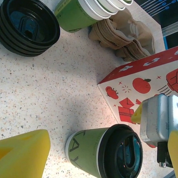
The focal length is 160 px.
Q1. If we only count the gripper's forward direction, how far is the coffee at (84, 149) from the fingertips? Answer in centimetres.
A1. 10.1 centimeters

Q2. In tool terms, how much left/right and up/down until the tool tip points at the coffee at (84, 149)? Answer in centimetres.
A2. 3.8 centimeters to the left, 13.5 centimeters down

